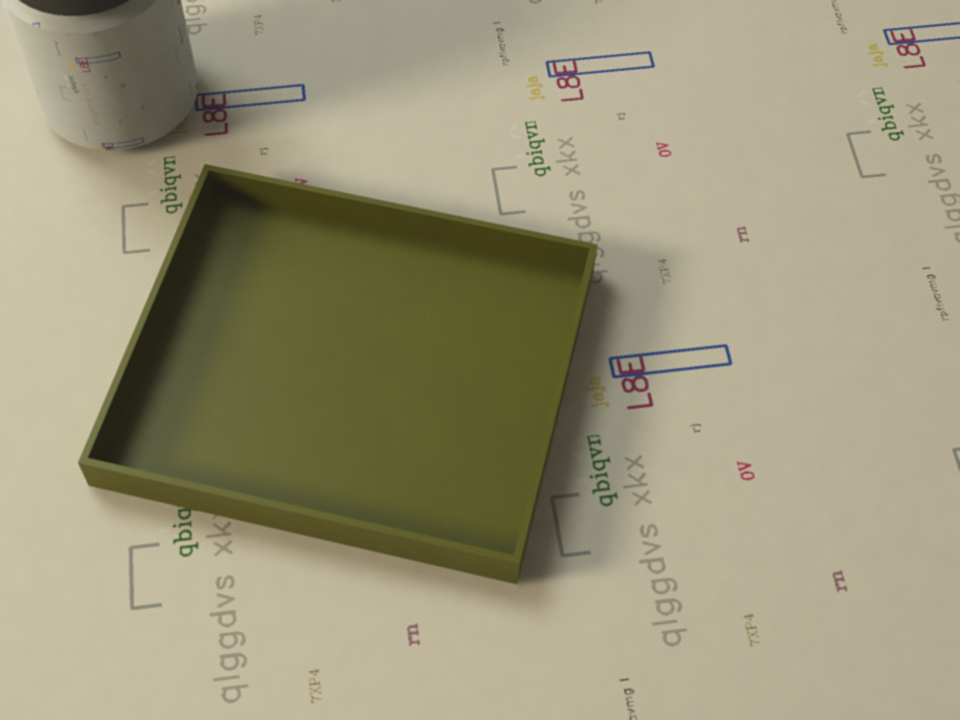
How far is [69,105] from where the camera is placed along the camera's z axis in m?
0.67

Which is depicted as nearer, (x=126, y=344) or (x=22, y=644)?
(x=22, y=644)

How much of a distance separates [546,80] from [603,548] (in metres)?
0.24

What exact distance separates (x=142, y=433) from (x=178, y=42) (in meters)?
0.18

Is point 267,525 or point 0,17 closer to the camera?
point 267,525

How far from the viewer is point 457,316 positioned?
652 mm

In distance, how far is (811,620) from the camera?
1.925 feet

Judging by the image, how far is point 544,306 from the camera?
65.6 cm

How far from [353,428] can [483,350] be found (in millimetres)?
66

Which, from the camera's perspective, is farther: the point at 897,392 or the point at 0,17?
the point at 0,17

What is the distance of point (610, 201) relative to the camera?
68.9 cm

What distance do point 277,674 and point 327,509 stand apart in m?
0.07

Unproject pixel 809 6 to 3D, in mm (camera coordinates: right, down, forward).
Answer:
(164, -176, 754)

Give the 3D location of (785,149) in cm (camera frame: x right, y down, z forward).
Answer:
(14.3, -9.8, 70.7)

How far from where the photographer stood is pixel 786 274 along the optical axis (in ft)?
2.20

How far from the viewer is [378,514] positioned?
0.60 metres

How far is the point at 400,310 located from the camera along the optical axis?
25.73 inches
